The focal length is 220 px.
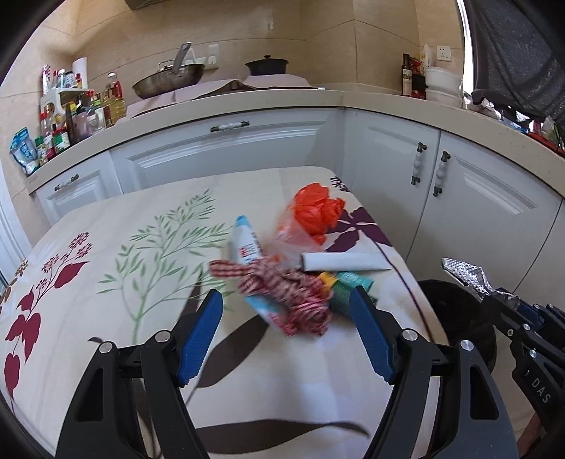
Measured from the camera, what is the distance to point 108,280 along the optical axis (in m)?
0.195

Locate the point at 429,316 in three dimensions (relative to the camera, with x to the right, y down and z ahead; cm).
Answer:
(12.6, 6.9, 15.0)

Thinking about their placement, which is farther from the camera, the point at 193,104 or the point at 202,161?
the point at 202,161

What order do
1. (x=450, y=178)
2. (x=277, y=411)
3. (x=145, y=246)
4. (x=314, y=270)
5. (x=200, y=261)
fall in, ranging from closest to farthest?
1. (x=277, y=411)
2. (x=314, y=270)
3. (x=200, y=261)
4. (x=145, y=246)
5. (x=450, y=178)

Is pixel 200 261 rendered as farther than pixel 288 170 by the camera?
No

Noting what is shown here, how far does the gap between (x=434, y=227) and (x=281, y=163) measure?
531 mm

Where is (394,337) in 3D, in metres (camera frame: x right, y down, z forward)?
(0.044, 0.040, 0.072)

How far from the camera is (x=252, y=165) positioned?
68.6cm

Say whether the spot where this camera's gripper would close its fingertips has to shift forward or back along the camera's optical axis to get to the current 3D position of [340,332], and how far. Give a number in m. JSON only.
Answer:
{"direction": "forward", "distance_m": 0.020}

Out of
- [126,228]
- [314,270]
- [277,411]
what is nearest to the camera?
[277,411]

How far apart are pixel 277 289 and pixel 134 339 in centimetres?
13.9

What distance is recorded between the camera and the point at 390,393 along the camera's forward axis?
10.5 cm

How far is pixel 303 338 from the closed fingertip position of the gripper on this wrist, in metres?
0.047

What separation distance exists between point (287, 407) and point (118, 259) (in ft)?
0.877

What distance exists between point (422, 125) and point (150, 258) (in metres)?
0.630

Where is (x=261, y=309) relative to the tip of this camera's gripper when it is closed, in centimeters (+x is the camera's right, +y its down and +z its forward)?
(-1.6, 1.4, 0.9)

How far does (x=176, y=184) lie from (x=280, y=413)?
0.449 meters

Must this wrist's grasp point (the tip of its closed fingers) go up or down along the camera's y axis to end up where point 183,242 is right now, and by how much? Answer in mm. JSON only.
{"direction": "up", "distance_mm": 28}

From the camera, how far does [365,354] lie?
0.133 metres

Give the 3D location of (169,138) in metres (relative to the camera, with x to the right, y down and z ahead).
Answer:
(-0.344, -0.294, 0.529)

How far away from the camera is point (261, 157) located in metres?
0.681

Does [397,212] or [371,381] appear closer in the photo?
[371,381]

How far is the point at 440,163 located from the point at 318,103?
43.9cm

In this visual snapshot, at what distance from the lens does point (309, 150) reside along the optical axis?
2.399 feet

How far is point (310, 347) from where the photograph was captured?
5.62 inches

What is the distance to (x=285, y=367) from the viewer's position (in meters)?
0.131

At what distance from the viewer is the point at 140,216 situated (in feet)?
1.035
